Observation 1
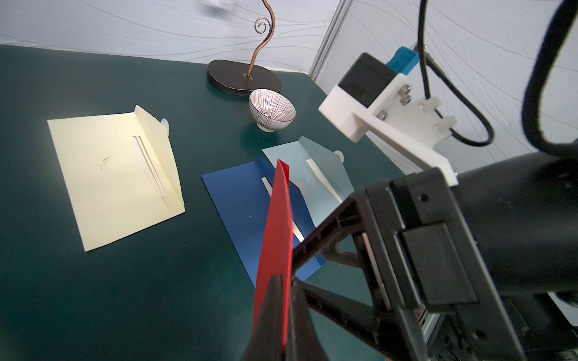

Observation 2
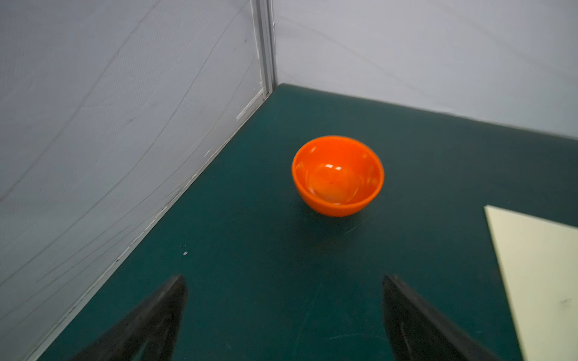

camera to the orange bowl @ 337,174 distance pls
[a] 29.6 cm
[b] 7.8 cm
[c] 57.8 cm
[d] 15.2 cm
[a] 29.6 cm
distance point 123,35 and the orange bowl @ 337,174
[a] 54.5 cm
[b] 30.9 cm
[b] 30.9 cm
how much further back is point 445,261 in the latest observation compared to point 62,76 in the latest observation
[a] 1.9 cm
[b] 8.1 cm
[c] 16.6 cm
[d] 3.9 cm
[d] 3.9 cm
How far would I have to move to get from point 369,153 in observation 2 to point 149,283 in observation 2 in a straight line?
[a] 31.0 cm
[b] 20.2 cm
[a] 31.0 cm
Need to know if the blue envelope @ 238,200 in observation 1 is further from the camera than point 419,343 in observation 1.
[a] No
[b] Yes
[b] Yes
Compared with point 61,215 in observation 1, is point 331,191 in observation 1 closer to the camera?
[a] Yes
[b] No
[b] No
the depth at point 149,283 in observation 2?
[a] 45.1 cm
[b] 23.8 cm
[b] 23.8 cm
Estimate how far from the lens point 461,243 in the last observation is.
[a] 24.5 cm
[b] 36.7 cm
[a] 24.5 cm
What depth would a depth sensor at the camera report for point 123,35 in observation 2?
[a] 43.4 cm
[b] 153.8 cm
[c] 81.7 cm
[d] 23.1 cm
[d] 23.1 cm
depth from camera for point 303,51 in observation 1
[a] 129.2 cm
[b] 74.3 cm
[b] 74.3 cm
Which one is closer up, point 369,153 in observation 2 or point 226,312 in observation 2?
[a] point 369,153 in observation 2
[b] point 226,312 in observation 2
[b] point 226,312 in observation 2
